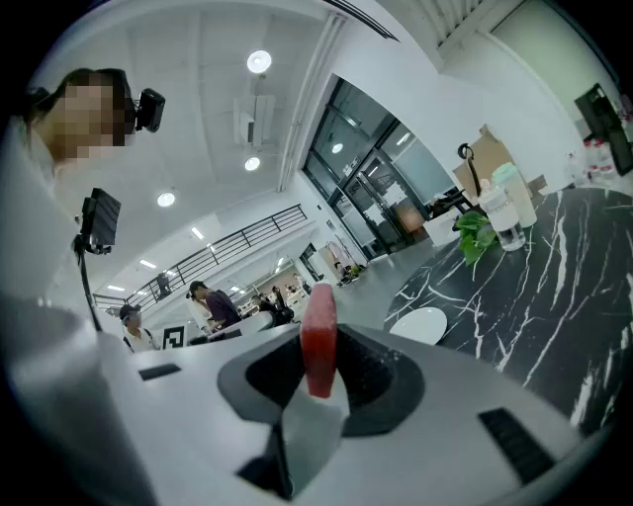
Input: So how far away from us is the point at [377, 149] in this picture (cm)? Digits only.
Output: 301
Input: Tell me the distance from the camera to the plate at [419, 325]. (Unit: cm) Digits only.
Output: 32
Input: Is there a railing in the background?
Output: Yes, there is
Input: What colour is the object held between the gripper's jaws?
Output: The object held in the gripper is red.
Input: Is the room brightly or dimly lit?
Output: Brightly lit
